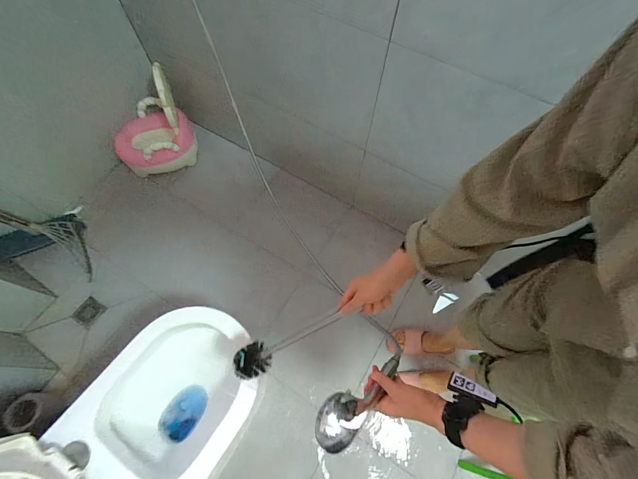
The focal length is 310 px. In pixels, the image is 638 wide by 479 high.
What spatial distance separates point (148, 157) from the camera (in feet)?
4.507

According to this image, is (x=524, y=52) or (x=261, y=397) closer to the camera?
(x=524, y=52)

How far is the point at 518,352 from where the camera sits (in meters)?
0.697

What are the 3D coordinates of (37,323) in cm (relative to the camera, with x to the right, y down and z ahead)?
(-104.2, 31.2, 114.6)

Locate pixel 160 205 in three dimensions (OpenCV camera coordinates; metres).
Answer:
(-0.800, -0.170, 1.562)

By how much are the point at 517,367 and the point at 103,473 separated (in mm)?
933

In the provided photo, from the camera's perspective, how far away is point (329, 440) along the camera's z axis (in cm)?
46.6

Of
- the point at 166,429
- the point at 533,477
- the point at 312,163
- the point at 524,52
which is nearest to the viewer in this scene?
the point at 533,477

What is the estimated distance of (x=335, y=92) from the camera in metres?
1.096

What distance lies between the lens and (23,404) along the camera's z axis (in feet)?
3.369

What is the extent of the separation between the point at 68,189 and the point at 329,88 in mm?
1295

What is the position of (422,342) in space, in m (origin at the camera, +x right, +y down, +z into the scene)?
(0.386, 0.382, 1.151)

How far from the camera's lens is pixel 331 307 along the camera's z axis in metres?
1.131

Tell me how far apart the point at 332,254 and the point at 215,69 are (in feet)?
2.863

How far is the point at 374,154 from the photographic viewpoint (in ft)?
3.665

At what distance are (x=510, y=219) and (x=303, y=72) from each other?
2.934 ft

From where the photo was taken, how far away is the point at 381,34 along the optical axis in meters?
0.895

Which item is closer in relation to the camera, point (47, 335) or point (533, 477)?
point (533, 477)

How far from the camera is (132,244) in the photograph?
1.454m

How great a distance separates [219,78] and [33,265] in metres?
1.015

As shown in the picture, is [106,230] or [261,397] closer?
[261,397]

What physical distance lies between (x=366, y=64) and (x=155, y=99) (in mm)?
1015

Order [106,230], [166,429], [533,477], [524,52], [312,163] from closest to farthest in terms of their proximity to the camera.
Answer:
[533,477] → [524,52] → [166,429] → [312,163] → [106,230]
